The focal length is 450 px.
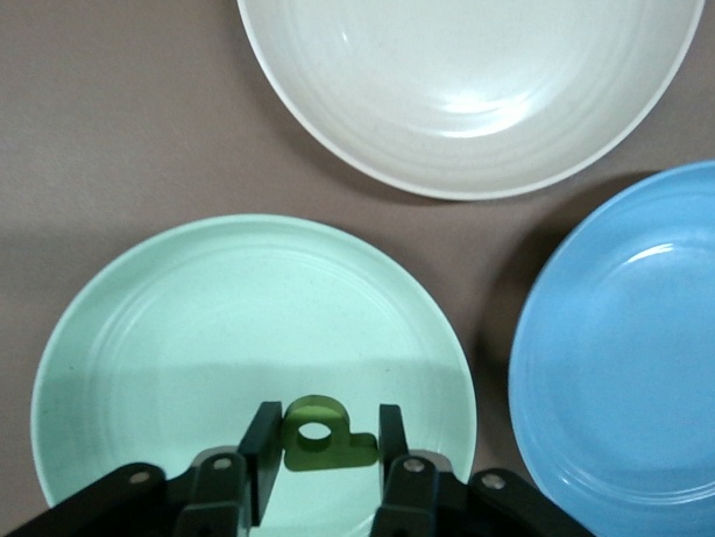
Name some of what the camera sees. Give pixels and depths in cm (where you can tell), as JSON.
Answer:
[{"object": "leaf green letter", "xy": [320, 435]}, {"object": "plate", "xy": [157, 338], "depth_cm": 21.3}]

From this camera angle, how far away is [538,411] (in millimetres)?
219

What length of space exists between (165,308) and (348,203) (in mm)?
99

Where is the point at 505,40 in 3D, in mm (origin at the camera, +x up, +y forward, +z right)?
(105, 206, 68)

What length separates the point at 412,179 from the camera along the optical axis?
0.653ft

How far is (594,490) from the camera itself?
0.230 m

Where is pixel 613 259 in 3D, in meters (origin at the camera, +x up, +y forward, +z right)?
(0.005, 0.218, 0.124)

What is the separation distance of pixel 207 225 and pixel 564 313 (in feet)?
0.562

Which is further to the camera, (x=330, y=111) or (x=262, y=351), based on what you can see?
(x=262, y=351)

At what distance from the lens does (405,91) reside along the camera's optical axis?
0.206 m

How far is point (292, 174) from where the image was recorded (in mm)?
215

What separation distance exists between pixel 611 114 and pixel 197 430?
0.797 feet

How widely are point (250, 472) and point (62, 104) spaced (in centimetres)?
18.8

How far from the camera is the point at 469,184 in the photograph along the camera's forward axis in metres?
0.202

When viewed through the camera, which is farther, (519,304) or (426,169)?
(519,304)

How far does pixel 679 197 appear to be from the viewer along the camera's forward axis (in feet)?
0.680

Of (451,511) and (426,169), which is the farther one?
(426,169)

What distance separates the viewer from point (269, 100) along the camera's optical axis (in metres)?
0.211
